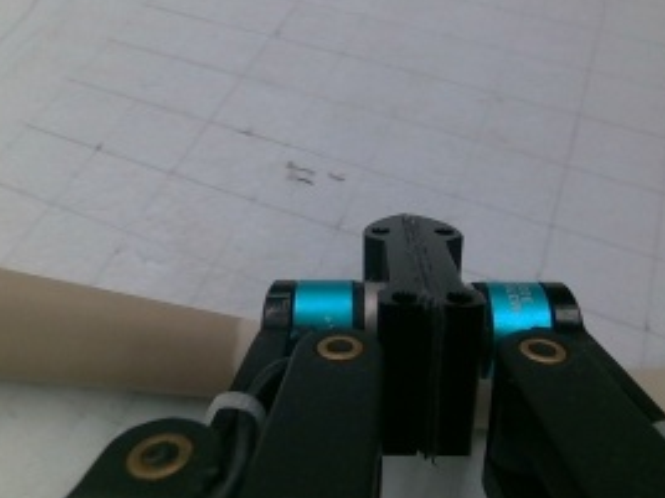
The handle at 40,318 is less than 200 mm from camera, true? Format: JSON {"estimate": true}
How far is pixel 75,474 from where the picture was taken in millimeters? Format: JSON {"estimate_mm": 104}
Depth reading at pixel 472,365 in millimeters? Format: JSON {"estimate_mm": 71}
Estimate how far from the lens pixel 336,288 is. Answer in millimeters. Format: JSON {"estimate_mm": 78}
What's the distance from my viewpoint to pixel 58,266 in millimeters? Format: JSON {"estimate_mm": 128}
In terms of distance to the camera, which is greater: pixel 532,372 or pixel 328,249? Format: JSON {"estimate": "pixel 328,249"}
